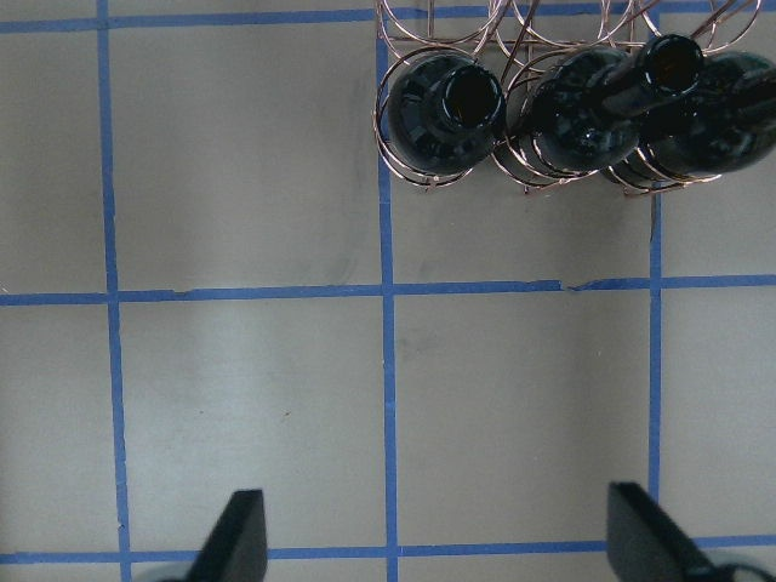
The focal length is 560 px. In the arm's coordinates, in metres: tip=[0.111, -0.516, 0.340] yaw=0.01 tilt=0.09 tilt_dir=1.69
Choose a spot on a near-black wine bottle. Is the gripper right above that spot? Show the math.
Near-black wine bottle: pixel (718, 130)
Going straight down, the gripper lands at: (409, 355)
Error right in the image ≈ 0.176 m
Error up in the image ≈ 0.148 m
Image right, in the arm's axes = (cos(yaw), sin(yaw)) = (cos(0.01), sin(0.01)) = (1.000, 0.010)
Image up, in the arm's axes = (-sin(yaw), cos(yaw)) = (-0.010, 1.000)
Move = error right · image right + error up · image up = 0.176 · (1.000, 0.010) + 0.148 · (-0.010, 1.000) = (0.175, 0.150) m
Goal = tip + move = (0.111, -0.516) + (0.175, 0.150) = (0.286, -0.366) m
Distance to move = √(0.175² + 0.150²) = 0.230 m
Lined up (within 0.02 m)? 0.230 ≥ 0.02, so no
